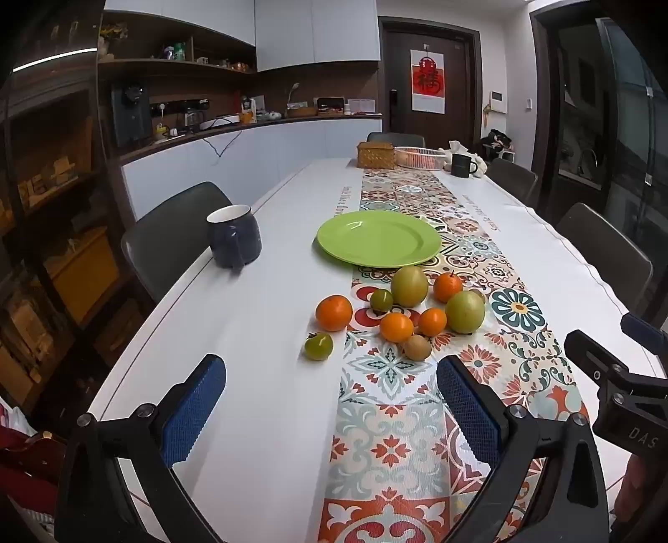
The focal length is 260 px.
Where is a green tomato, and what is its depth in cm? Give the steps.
Location: (318, 346)
Endpoints: (304, 346), (333, 346)
Apparent size = 333 − 304 = 29 px
Physical size ≈ 3.0 cm
Distance = focal length × physical size ÷ apparent size = 260 × 3.0 ÷ 29 = 26.9 cm
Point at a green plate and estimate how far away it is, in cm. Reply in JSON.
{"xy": [363, 238], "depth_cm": 46.2}
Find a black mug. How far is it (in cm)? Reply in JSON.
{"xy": [235, 242], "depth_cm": 36.2}
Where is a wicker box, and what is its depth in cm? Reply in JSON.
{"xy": [372, 153], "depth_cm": 96.8}
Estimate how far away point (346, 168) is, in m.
1.032
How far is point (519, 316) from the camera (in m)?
0.284
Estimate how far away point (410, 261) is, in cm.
37.3
